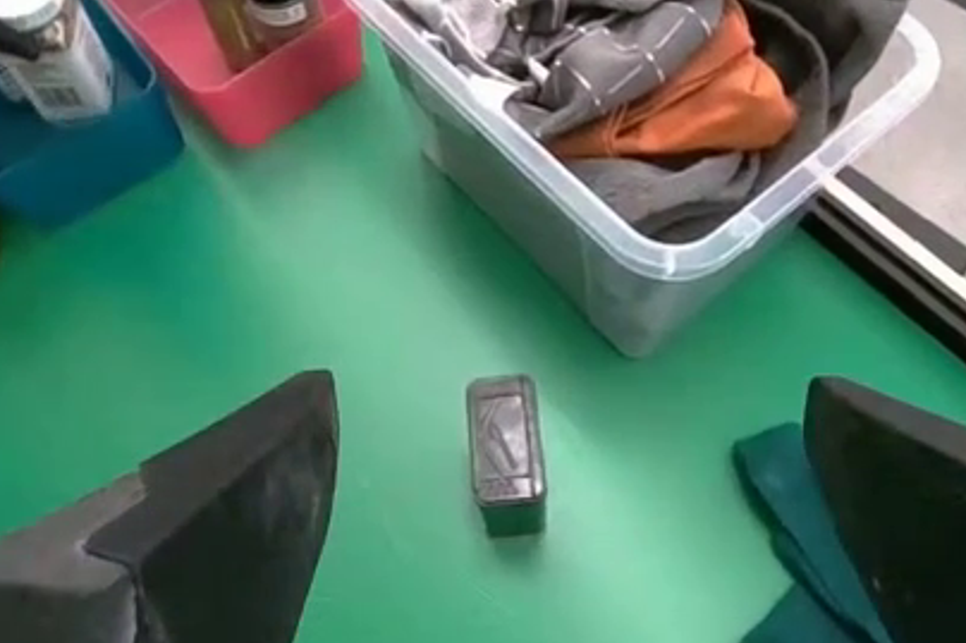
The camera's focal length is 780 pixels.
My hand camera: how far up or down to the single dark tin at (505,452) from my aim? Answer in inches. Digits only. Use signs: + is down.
5
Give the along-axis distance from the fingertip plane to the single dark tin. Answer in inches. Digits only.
8
